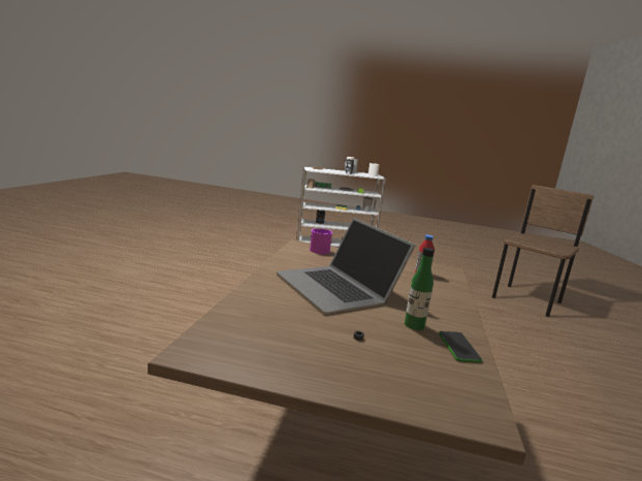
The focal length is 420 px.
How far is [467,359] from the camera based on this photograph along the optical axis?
1.04 metres

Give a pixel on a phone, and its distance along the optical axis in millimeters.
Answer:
(459, 347), 1092 millimeters

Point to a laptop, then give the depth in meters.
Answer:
(354,271), 1.463 meters

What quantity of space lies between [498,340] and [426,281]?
1.65m

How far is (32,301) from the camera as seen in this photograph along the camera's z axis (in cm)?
234.1

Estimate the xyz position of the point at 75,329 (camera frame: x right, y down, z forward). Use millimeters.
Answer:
(-1232, 451, 2116)

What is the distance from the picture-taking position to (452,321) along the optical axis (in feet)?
4.13

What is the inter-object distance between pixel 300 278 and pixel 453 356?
0.57m

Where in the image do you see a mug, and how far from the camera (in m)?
(320, 241), 1.732 m

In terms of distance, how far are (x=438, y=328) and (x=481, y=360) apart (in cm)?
17.8

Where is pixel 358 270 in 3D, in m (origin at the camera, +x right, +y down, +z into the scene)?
(0.131, 0.107, 1.449)

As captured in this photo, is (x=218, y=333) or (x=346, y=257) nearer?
(x=218, y=333)

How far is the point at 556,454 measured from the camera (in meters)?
1.63

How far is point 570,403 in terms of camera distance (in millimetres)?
1971

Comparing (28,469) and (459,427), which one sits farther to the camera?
(28,469)

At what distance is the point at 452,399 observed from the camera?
88.5cm

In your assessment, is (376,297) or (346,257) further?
(346,257)

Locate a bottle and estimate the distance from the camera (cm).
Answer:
(420, 293), 114.8 cm

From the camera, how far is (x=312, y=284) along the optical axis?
1.39 metres

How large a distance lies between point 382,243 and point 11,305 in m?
2.10

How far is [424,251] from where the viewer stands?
3.728 ft
